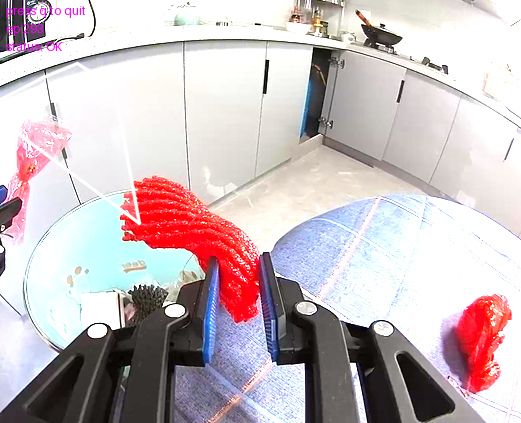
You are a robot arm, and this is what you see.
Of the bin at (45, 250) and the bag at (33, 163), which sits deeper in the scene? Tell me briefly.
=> That would be the bin.
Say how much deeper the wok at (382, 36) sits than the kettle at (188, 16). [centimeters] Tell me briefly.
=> About 35 centimetres.
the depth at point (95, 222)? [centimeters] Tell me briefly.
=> I'd say 29 centimetres.
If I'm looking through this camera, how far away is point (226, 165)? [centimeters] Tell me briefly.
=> It's roughly 106 centimetres from the lens.
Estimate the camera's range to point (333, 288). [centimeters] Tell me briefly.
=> Approximately 21 centimetres.
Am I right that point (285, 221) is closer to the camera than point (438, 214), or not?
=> no
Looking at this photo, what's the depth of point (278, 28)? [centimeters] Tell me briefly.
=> The depth is 156 centimetres.
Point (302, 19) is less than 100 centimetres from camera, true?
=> no
